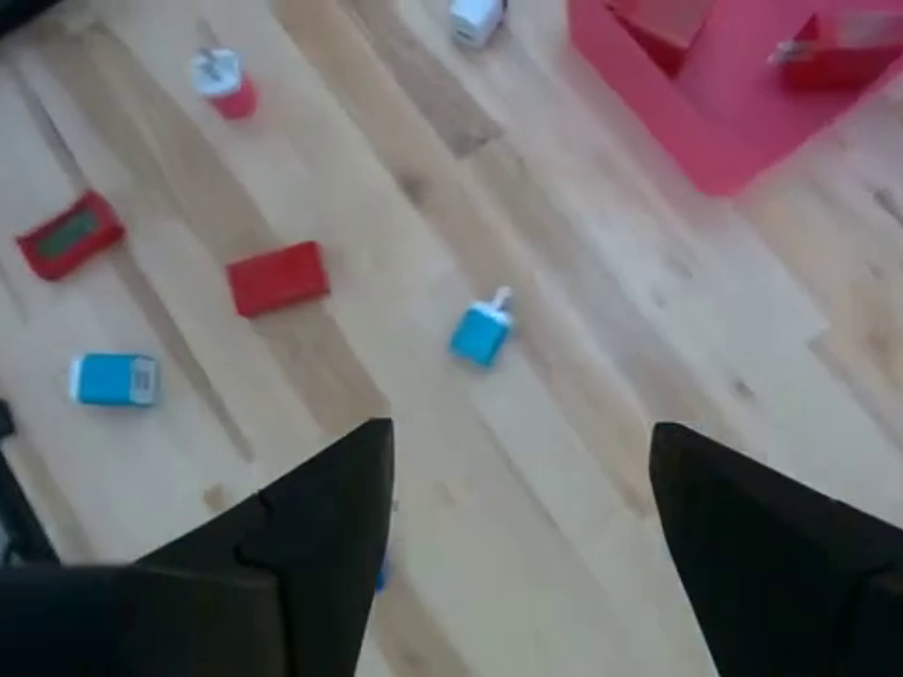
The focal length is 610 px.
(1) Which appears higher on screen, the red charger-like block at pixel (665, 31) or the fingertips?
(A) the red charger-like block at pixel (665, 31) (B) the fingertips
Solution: (A)
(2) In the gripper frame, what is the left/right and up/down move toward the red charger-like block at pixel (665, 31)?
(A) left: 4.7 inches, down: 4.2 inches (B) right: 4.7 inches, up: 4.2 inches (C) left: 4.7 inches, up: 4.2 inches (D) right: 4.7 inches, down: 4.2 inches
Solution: (B)
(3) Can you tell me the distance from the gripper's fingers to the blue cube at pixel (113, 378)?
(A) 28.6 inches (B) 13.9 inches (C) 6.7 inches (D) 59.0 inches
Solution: (B)
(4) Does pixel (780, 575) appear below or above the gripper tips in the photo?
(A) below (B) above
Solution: (A)
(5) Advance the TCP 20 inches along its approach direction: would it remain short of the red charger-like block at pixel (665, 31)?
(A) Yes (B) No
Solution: (B)
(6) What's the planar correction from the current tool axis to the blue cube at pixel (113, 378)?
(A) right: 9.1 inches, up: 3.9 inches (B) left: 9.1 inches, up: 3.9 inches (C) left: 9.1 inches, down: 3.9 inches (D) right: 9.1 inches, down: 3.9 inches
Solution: (C)
